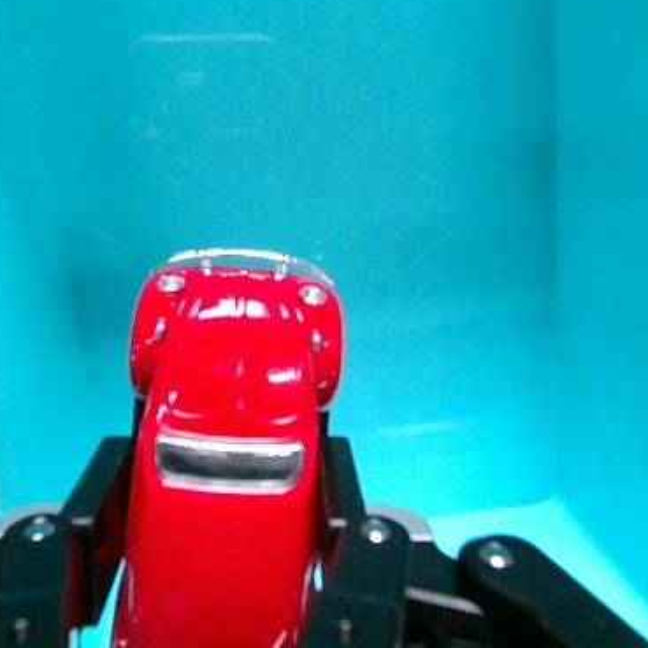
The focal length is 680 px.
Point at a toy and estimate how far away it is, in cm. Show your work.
Location: (236, 350)
Edge pixels: (138, 446), (319, 457)
Size in the image = √((319 − 138)² + (457 − 446)²) = 181 px
True size ≈ 3.6 cm
Depth = focal length × true size ÷ size in the image = 680 × 3.6 ÷ 181 = 13.5 cm
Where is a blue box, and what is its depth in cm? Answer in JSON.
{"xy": [422, 50], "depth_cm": 27.4}
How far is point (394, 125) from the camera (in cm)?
28.2
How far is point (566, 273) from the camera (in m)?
0.294
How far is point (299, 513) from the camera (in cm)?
13.0
